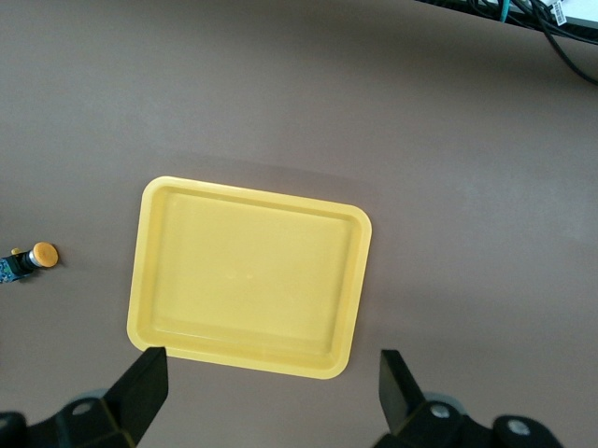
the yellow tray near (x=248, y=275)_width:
33cm
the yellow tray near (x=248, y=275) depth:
55cm
